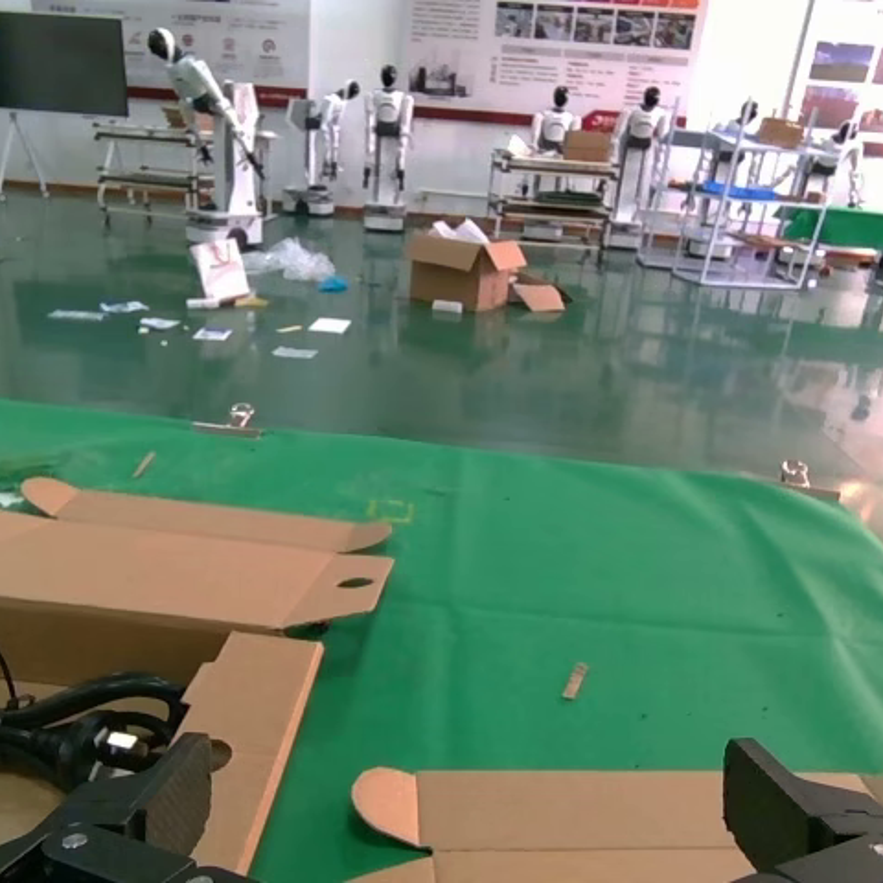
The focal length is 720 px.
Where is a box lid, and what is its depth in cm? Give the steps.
Location: (63, 501)
Edge pixels: (25, 495), (380, 542)
Apparent span = sqrt((380 - 25)^2 + (542 - 495)^2) = 358 px
Actual span: about 29.2 cm
Distance = focal length * actual span / apparent span = 720 * 29.2 / 358 = 58.7 cm
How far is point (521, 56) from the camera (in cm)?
549.3
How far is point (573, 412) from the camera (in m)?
3.015
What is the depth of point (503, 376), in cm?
332.4
